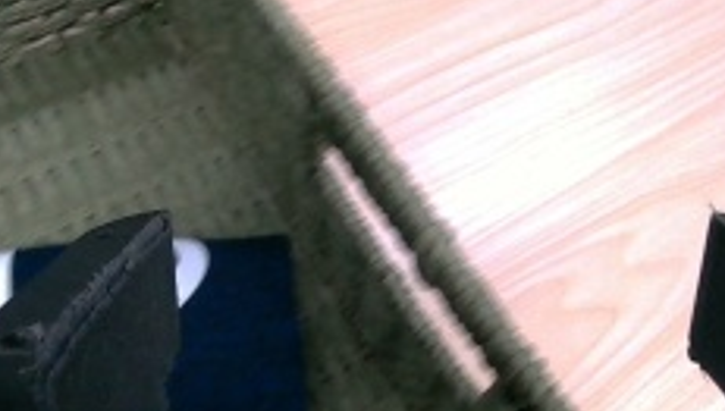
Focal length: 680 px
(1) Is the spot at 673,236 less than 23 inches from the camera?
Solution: Yes.
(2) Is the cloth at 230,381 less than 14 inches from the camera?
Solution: Yes.
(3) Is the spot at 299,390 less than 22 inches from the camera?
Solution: Yes.
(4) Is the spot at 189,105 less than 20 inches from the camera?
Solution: Yes.
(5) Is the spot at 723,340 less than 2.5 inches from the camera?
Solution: No.
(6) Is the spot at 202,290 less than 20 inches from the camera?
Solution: Yes.
